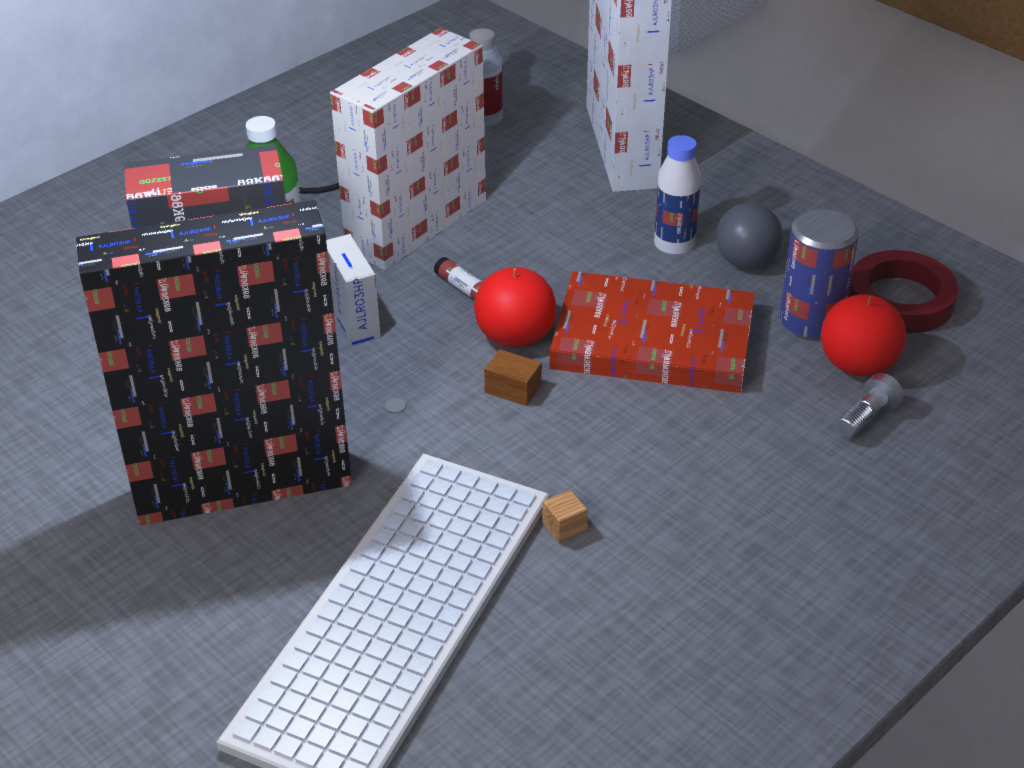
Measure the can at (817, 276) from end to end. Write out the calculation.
Physical span: about 13.2 cm
Edges: (807, 337), (828, 210)
Apparent span = sqrt((828 - 807)^2 + (337 - 210)^2) = 129 px
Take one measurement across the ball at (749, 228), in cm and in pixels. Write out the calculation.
Physical span: about 6.9 cm
Edges: (749, 203), (749, 268)
Apparent span = 268 - 203 = 65 px
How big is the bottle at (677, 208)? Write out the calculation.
Physical span: about 13.5 cm
Edges: (674, 253), (682, 135)
Apparent span = sqrt((682 - 674)^2 + (253 - 135)^2) = 118 px
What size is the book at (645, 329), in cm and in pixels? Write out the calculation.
Physical span: about 19.2 cm
Edges: (559, 318), (747, 342)
Apparent span = sqrt((747 - 559)^2 + (342 - 318)^2) = 190 px
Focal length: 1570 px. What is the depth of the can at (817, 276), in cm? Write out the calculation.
Depth = focal length * physical span / apparent span = 1570 * 13.2 / 129 = 160.7 cm
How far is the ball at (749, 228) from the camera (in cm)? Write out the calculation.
Depth = focal length * physical span / apparent span = 1570 * 6.9 / 65 = 166.7 cm
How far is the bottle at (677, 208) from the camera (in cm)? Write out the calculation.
Depth = focal length * physical span / apparent span = 1570 * 13.5 / 118 = 179.6 cm
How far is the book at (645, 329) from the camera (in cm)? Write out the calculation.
Depth = focal length * physical span / apparent span = 1570 * 19.2 / 190 = 158.7 cm
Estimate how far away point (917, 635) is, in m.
1.32
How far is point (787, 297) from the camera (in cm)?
160.2
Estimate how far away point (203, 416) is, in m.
1.36
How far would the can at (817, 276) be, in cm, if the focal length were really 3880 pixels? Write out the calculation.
Depth = focal length * physical span / apparent span = 3880 * 13.2 / 129 = 397.0 cm
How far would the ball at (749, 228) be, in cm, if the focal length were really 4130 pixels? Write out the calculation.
Depth = focal length * physical span / apparent span = 4130 * 6.9 / 65 = 438.4 cm
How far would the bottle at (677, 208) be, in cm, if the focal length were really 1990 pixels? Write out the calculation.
Depth = focal length * physical span / apparent span = 1990 * 13.5 / 118 = 227.7 cm
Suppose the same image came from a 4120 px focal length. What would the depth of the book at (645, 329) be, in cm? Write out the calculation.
Depth = focal length * physical span / apparent span = 4120 * 19.2 / 190 = 416.3 cm
